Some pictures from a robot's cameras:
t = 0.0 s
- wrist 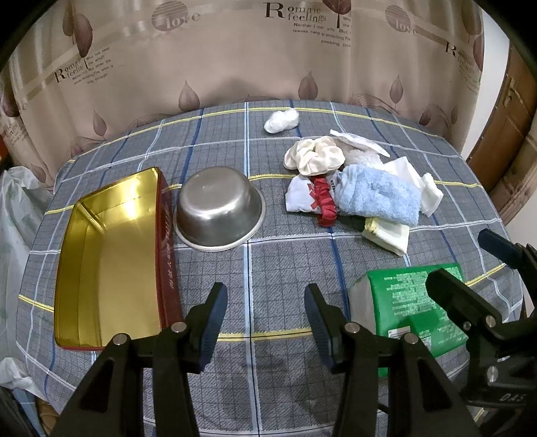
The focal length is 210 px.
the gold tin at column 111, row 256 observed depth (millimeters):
236
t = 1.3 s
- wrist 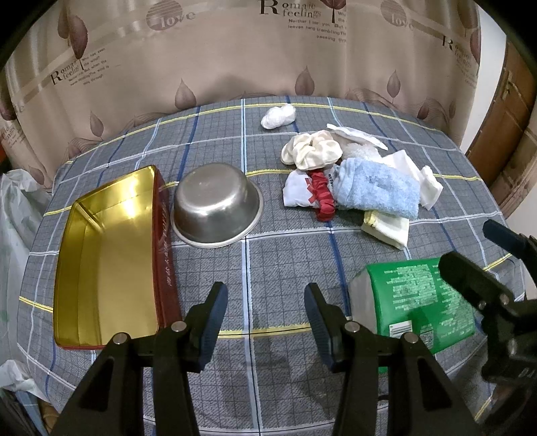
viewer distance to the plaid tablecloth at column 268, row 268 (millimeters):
219
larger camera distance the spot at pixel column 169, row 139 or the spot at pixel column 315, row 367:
spot at pixel column 169, row 139
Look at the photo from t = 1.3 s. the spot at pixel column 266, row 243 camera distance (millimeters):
235
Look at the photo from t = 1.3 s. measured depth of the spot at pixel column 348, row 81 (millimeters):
381
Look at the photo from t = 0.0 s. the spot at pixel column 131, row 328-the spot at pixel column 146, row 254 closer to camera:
spot at pixel column 131, row 328
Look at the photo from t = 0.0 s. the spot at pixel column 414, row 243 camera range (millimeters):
235
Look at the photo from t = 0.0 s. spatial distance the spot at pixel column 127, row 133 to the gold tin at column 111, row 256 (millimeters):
363
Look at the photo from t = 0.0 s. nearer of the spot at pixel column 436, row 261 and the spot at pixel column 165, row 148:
spot at pixel column 436, row 261
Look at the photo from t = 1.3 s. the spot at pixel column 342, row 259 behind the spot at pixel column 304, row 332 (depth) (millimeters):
40
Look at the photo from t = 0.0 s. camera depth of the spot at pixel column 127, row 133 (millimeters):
406
